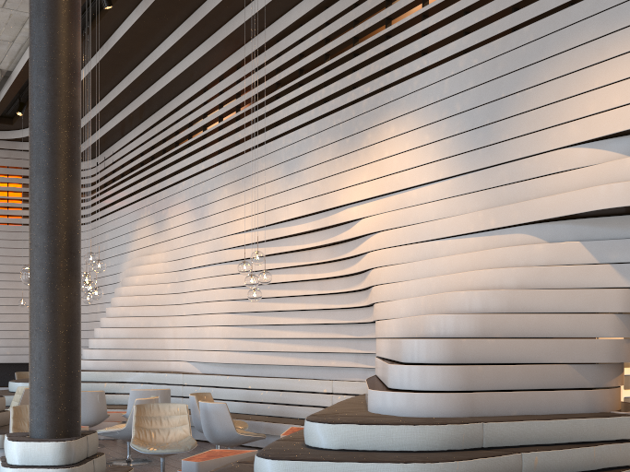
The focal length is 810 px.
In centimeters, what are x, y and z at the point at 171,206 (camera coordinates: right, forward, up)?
(-236, 1339, 48)

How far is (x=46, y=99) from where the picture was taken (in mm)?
5989

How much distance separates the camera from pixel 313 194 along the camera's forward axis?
9.49m

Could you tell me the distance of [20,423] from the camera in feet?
25.8

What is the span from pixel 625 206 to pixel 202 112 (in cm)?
808

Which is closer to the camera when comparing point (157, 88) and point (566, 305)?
point (566, 305)

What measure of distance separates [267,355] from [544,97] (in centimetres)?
565

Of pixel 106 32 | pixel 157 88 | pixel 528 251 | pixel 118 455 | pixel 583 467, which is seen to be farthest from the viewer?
pixel 157 88

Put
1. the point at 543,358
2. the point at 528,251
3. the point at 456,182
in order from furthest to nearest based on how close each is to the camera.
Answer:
the point at 456,182 > the point at 528,251 > the point at 543,358

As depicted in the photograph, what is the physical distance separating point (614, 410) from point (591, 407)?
294 mm

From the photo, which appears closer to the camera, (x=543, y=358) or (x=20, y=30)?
(x=543, y=358)

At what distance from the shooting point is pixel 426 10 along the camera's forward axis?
7987 millimetres

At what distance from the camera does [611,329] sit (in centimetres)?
588

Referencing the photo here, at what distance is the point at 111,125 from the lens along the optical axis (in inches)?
614

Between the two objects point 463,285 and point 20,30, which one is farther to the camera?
point 20,30

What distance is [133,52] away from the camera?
41.4ft

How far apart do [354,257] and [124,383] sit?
5.46 metres

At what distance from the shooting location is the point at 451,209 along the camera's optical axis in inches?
291

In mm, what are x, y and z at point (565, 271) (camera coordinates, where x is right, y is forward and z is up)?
(1841, 6073, -268)

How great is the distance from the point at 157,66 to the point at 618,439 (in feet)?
30.8

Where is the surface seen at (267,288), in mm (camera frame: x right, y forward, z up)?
(-637, 10779, -692)

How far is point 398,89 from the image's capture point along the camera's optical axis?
26.9ft

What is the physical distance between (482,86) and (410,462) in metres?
3.75
